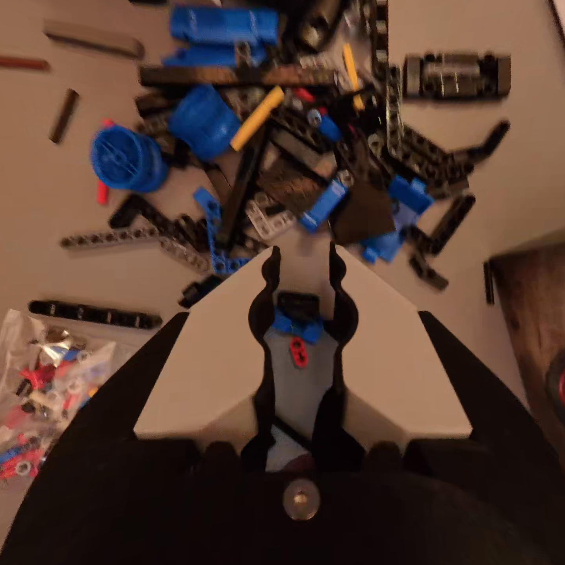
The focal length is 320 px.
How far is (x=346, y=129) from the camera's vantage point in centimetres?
16.4

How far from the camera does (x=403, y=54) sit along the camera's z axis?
17.5 centimetres

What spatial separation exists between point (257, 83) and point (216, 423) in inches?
6.61

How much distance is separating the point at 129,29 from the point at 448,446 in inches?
9.91

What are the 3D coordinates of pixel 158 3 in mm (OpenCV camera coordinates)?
(-70, -160, 186)

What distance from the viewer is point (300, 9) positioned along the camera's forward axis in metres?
0.166

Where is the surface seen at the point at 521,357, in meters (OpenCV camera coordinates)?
(0.130, 0.040, 0.162)

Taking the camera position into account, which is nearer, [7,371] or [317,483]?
[317,483]

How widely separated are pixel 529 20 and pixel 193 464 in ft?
0.865

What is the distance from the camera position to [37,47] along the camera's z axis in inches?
7.67

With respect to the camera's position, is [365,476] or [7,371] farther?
[7,371]

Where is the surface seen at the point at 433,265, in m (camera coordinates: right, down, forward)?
(0.086, -0.010, 0.173)

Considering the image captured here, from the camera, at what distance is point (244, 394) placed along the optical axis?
7.0cm

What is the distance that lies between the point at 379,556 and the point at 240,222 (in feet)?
0.513

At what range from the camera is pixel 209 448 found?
60 millimetres

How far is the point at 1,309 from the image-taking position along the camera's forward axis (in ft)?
0.642

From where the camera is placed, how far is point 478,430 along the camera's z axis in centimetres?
6.1

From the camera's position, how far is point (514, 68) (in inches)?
6.65

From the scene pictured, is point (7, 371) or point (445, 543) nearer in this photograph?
point (445, 543)

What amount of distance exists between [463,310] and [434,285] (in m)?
0.022
